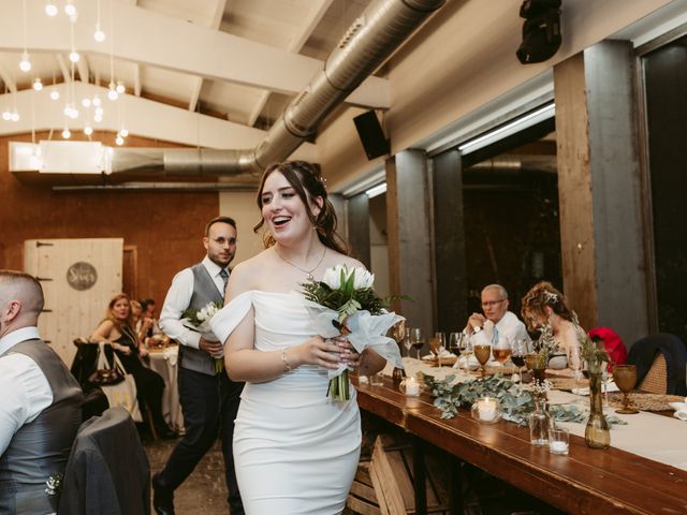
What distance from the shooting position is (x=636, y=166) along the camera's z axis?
4.69 m

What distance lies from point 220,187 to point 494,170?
5.31 meters

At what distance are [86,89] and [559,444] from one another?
1175cm

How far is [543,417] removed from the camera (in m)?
2.04

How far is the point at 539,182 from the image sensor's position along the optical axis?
9.98 meters

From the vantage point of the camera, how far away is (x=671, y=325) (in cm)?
460

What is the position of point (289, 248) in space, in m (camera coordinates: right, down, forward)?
(-0.17, -0.03, 2.20)

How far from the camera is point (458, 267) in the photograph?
8359mm

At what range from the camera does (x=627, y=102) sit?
469 cm

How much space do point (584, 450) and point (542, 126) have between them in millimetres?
5276

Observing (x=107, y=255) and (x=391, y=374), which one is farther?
(x=107, y=255)

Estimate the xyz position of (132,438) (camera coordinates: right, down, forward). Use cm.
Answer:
(-63, 54, 209)

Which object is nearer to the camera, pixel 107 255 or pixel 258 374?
pixel 258 374

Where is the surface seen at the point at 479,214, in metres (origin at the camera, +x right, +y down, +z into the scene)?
(2.17, -0.70, 11.18)

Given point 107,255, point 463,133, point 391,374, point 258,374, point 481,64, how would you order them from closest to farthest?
point 258,374 < point 391,374 < point 481,64 < point 463,133 < point 107,255

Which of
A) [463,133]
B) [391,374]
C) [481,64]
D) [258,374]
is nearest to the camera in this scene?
[258,374]

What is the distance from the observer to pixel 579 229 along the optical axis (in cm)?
479

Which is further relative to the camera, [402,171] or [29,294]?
[402,171]

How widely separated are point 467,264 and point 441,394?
817 cm

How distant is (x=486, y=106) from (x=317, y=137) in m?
6.37

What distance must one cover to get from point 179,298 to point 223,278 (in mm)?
272

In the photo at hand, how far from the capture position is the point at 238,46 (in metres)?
8.07

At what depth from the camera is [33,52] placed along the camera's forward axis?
7781 millimetres
